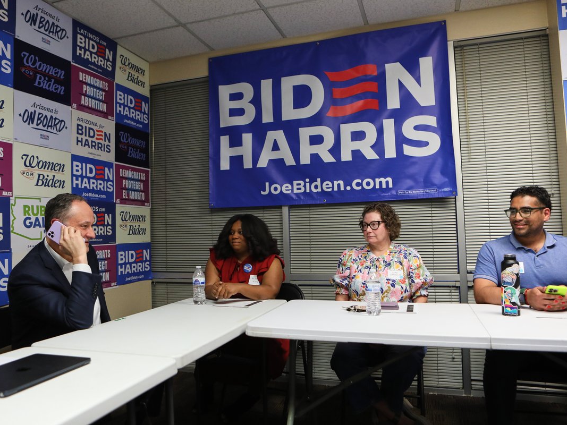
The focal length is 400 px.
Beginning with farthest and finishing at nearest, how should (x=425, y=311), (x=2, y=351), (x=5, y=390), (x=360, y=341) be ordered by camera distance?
(x=2, y=351) > (x=425, y=311) > (x=360, y=341) > (x=5, y=390)

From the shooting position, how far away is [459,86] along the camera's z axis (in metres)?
3.11

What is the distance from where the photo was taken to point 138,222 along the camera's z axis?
3.72 meters

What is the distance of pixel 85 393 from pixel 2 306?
6.49ft

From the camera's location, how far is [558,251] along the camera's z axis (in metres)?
2.18

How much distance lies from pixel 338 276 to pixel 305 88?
5.51 feet

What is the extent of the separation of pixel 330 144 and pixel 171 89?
5.67 feet

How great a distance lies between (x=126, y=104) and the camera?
11.9ft

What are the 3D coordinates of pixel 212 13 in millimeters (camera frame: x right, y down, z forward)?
(-540, -1510, 3046)

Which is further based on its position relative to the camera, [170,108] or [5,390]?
[170,108]

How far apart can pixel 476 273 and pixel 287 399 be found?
1341 mm

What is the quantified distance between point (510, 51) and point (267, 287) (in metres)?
2.55

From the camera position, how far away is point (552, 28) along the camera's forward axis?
2810 mm

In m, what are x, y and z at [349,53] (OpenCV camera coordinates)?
(0.55, -1.31, 3.28)

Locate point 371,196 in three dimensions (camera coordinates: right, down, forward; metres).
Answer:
(0.70, -0.13, 3.19)

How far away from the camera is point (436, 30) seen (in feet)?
10.1

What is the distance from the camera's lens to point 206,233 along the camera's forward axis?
3.72 m

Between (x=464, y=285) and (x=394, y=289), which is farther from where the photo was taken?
(x=464, y=285)

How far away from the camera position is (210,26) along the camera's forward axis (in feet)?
10.6

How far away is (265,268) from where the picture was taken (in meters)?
2.73

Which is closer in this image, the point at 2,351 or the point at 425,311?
the point at 425,311

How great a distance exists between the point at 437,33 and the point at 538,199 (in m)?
1.59

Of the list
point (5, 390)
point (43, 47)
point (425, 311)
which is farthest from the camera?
point (43, 47)
